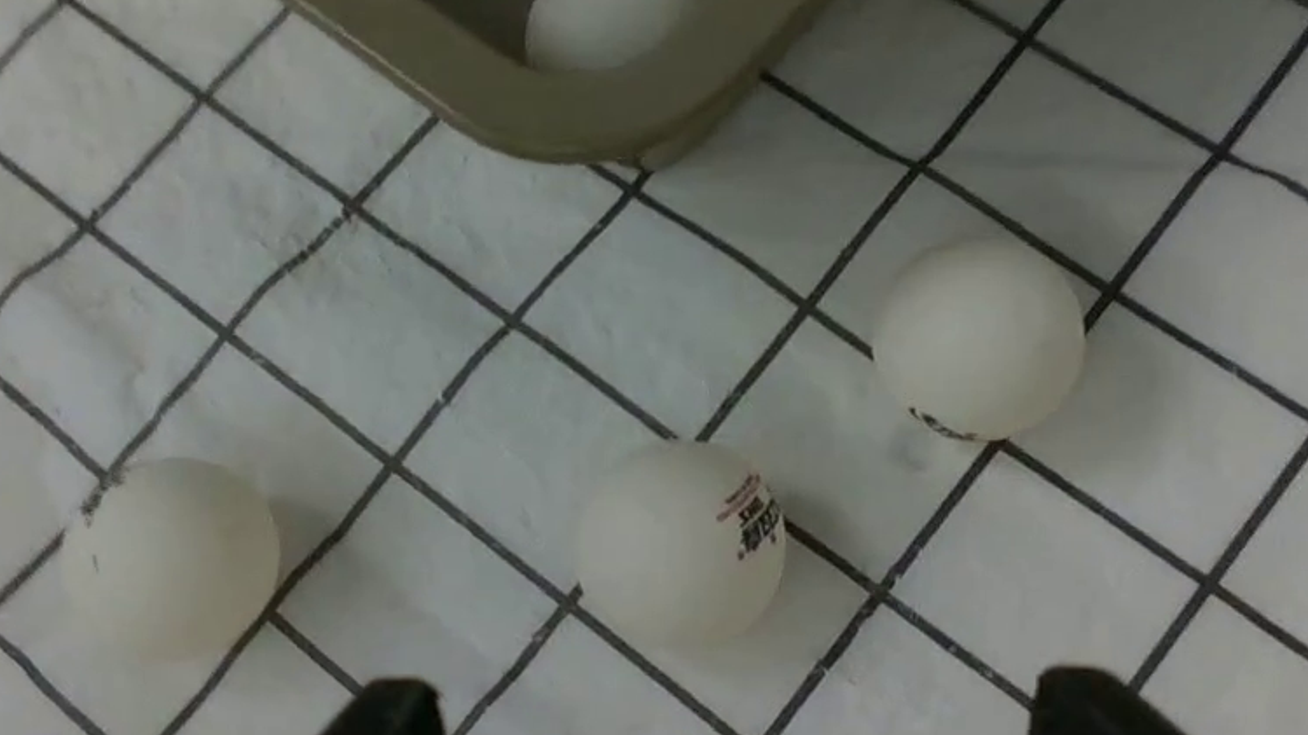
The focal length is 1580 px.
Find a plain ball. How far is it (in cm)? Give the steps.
Pixel: (175, 538)
Edge pixels: (116, 645), (231, 472)
Size in pixels = √((231 - 116)² + (645 - 472)²) = 208 px
Real size ≈ 3.3 cm
Distance = focal length · real size / size in pixels = 1580 · 3.3 / 208 = 25.1 cm
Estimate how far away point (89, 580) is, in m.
0.256
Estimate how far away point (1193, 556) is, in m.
0.249
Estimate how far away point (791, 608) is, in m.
0.254
